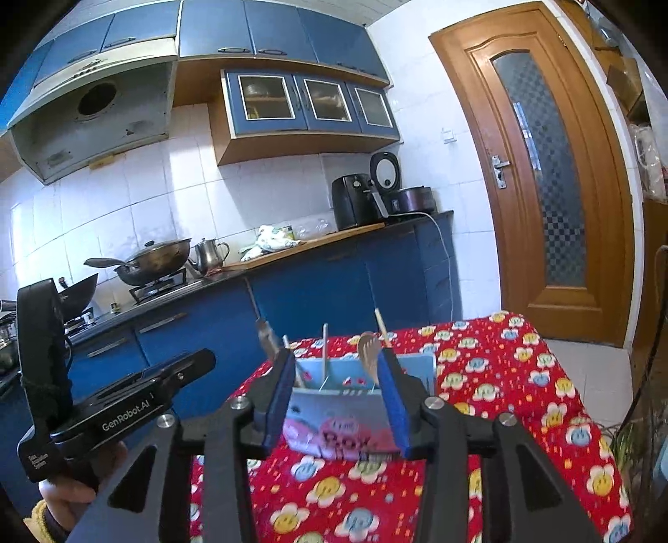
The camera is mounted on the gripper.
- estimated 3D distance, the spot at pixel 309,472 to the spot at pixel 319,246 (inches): 28.7
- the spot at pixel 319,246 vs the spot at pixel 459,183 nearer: spot at pixel 319,246
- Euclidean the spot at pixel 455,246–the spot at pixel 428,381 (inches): 56.2
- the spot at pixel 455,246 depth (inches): 57.6
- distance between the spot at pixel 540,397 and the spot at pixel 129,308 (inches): 35.2
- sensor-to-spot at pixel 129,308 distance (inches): 21.2
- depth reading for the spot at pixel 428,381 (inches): 9.9
